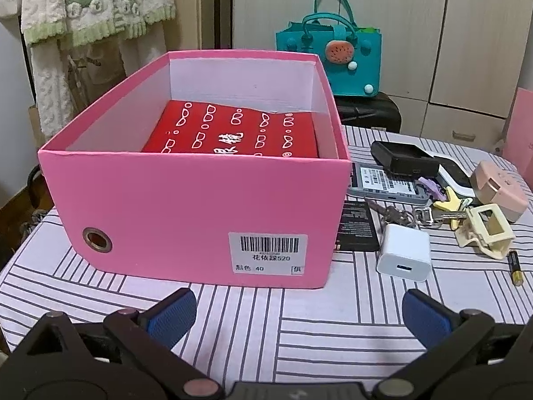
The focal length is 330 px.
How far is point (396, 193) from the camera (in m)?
0.351
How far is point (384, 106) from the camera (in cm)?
95.3
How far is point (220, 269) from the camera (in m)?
0.238
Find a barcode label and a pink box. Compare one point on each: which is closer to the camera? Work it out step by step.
Barcode label: at (268, 253), depth: about 22.5 cm
Pink box: at (185, 211), depth: about 20.4 cm
Comparison: 20.4 < 22.5
Closer to the camera: pink box
